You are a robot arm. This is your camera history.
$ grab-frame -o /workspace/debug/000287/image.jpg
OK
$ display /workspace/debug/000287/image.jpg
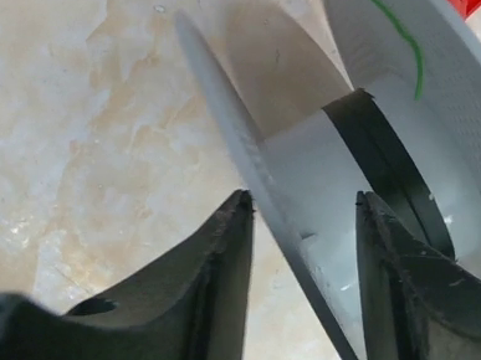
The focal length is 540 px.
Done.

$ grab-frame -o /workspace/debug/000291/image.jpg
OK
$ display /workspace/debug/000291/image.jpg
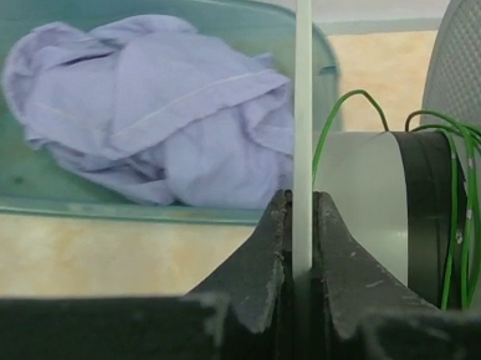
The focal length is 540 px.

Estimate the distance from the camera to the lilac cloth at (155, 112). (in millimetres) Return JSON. {"estimate_mm": 493}
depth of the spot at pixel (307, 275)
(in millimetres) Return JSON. {"estimate_mm": 93}
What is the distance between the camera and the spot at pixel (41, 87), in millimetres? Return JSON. {"estimate_mm": 511}
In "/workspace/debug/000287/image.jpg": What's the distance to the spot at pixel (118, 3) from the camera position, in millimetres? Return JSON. {"estimate_mm": 287}
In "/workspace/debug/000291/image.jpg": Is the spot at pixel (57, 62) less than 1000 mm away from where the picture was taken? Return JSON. {"estimate": true}
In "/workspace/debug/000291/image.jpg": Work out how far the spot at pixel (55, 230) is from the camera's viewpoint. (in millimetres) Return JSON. {"estimate_mm": 525}
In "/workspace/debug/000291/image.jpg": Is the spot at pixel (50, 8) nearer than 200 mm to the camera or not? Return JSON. {"estimate": false}
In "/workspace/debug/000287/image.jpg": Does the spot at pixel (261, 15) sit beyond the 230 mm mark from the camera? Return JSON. {"estimate": true}
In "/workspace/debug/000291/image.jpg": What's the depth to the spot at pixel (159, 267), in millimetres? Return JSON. {"estimate_mm": 526}
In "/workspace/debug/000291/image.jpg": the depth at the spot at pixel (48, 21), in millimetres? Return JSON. {"estimate_mm": 565}
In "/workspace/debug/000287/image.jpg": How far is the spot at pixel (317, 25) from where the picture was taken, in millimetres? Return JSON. {"estimate_mm": 301}
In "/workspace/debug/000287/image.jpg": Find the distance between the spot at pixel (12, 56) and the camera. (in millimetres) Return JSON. {"estimate_mm": 289}
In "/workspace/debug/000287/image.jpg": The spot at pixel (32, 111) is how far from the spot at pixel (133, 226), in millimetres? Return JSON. {"estimate_mm": 83}
